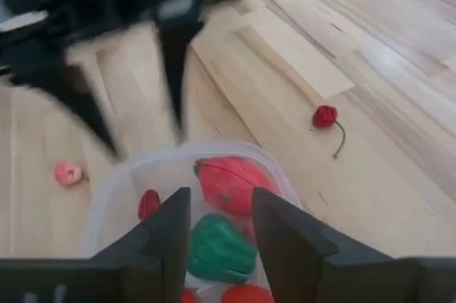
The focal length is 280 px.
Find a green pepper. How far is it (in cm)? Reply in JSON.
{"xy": [222, 253], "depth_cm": 19.6}
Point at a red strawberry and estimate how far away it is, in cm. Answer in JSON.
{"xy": [146, 204], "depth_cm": 25.7}
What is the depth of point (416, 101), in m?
0.292
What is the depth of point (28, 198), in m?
0.312
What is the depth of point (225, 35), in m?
0.413
